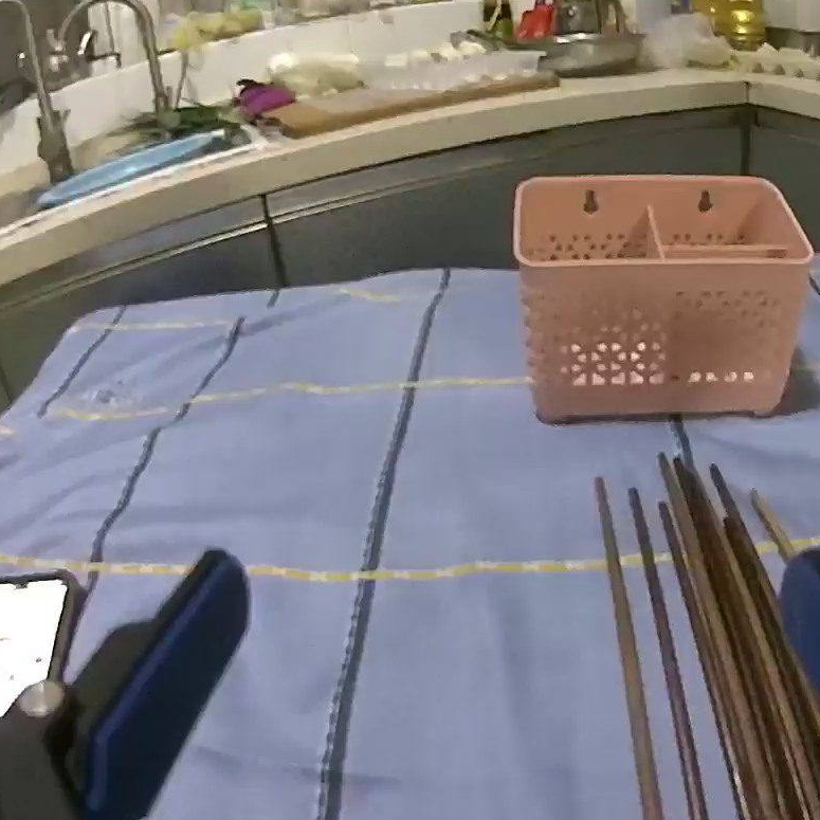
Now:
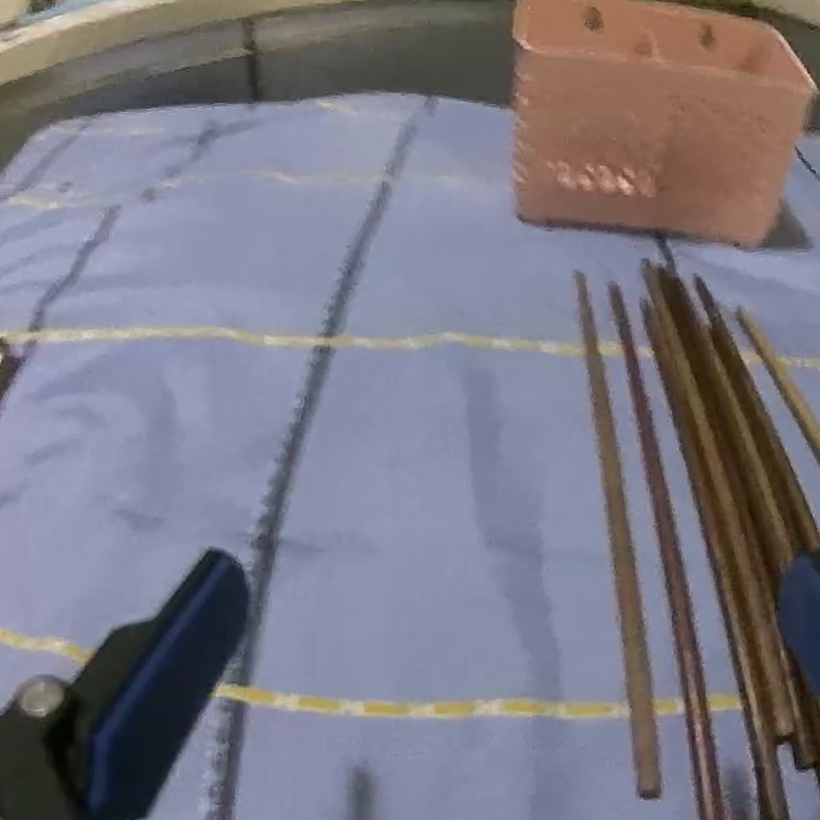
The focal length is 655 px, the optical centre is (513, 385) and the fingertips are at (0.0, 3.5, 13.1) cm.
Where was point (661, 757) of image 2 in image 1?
out of view
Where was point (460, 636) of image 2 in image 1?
out of view
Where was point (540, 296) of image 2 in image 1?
[563, 510]
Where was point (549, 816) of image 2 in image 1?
out of view
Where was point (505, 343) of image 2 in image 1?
[533, 566]
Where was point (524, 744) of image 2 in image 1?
out of view
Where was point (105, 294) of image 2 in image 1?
[159, 527]
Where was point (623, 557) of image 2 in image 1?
[646, 766]
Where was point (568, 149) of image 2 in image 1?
[578, 352]
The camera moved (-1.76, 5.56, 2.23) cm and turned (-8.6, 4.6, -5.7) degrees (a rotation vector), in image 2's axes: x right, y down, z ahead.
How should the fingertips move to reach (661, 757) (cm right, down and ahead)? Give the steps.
Match in image 1: out of view, so can't triangulate
Estimated depth ≈ 16.3 cm
Right of the camera ≈ 4.3 cm
Down from the camera ≈ 10.7 cm
From the fingertips = (right, down, depth) − fingertips = (4.3, 10.7, 16.3) − (0.0, 3.5, 13.1) = (4.3, 7.2, 3.2) cm
Is that point where the fingertips would close? no
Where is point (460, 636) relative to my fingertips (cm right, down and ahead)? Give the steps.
Match in image 1: out of view, so can't triangulate
Estimated depth ≈ 18.6 cm
Right of the camera ≈ -1.6 cm
Down from the camera ≈ 7.5 cm
From the fingertips = (right, down, depth) − fingertips = (-1.6, 7.5, 18.6) − (0.0, 3.5, 13.1) = (-1.6, 4.0, 5.5) cm
Is that point where the fingertips would close? no
